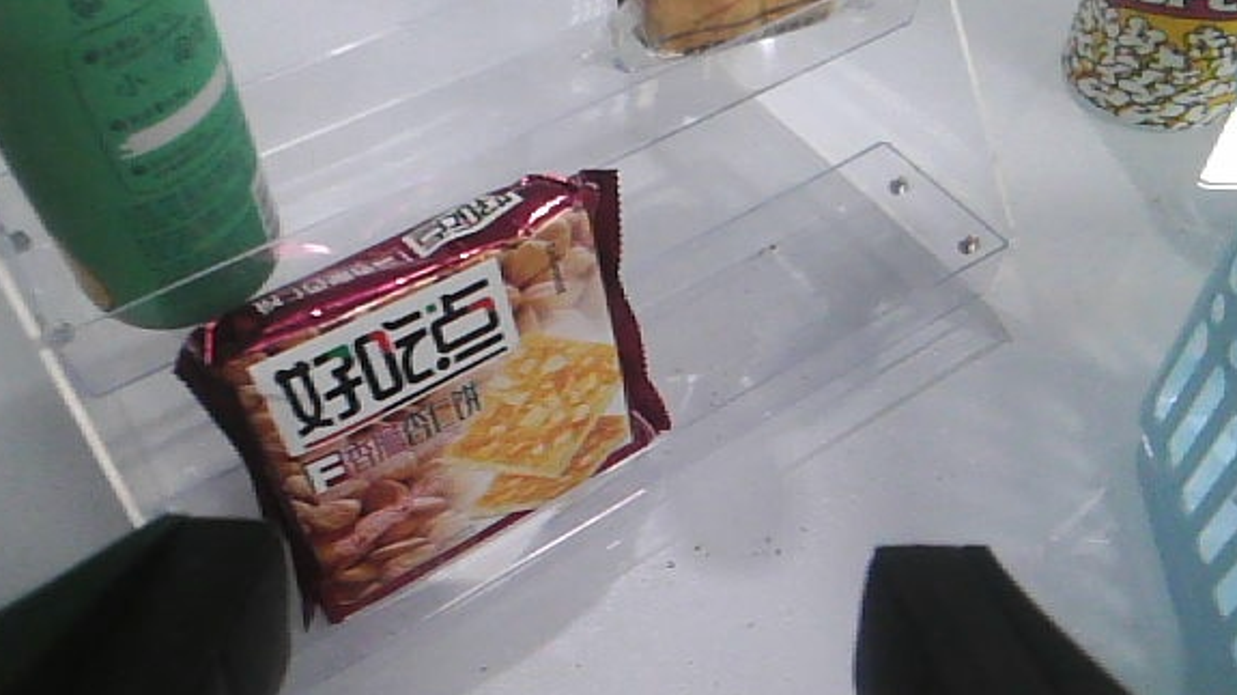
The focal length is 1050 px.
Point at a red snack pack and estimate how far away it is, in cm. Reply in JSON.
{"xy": [420, 392], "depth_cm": 33.2}
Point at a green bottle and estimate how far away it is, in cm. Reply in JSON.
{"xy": [61, 1], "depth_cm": 24.9}
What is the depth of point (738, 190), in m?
0.518
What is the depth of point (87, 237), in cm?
30.4
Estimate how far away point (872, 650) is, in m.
0.105
